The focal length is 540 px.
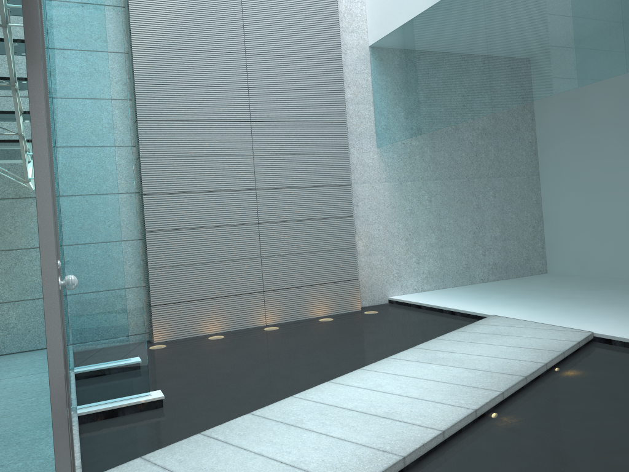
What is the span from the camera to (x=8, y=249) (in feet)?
14.0

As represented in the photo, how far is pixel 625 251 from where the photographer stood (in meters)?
5.72

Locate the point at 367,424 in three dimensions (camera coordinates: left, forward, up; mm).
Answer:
(-217, 2227, -847)

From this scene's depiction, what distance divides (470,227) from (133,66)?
155 inches

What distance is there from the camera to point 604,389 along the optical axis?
102 inches

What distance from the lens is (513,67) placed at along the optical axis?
3966 millimetres

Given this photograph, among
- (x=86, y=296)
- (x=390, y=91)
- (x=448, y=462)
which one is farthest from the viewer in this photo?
(x=390, y=91)

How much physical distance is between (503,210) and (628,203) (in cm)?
128

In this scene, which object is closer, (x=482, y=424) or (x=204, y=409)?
(x=482, y=424)

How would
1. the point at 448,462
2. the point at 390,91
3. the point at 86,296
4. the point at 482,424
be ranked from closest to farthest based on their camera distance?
the point at 448,462, the point at 482,424, the point at 86,296, the point at 390,91

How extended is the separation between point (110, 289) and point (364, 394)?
1.39 metres

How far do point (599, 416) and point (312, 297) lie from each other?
3114mm

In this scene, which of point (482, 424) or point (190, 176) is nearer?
point (482, 424)

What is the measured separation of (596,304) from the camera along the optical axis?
4.43 metres

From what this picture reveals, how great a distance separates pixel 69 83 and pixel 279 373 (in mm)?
2008

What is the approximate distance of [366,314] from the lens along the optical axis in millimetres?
5130

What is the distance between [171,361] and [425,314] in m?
2.25

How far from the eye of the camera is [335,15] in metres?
5.38

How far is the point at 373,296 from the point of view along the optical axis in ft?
18.5

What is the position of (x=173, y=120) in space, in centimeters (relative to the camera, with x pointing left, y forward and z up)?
(121, 467, 83)

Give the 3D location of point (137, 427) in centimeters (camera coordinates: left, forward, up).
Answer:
(83, 257, -99)

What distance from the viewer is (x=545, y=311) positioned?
4287mm
